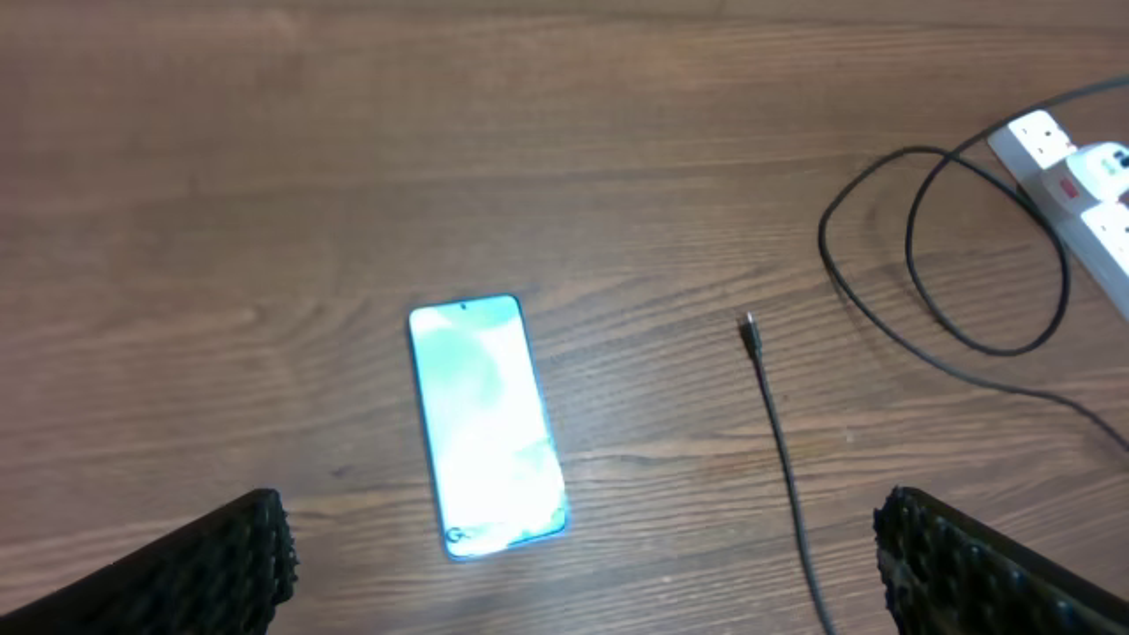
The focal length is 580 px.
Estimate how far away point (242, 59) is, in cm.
42.6
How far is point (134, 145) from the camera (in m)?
0.39
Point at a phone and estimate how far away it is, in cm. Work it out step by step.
Location: (496, 466)
Edge pixels: (466, 301), (509, 546)
Size in the image = sqrt((509 - 466)**2 + (546 - 301)**2) = 249 px
Real size ~ 15.5 cm
Distance from the camera = focal length * real size / size in the image = 580 * 15.5 / 249 = 36.1 cm
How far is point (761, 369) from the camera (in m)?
0.41
